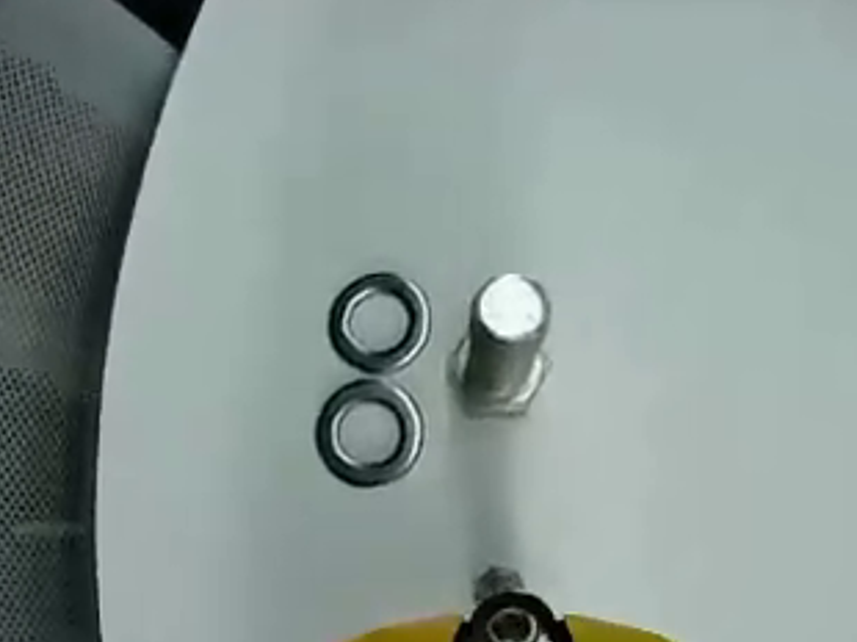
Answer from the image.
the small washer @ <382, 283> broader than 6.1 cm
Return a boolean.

False

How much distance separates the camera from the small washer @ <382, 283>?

0.205 m.

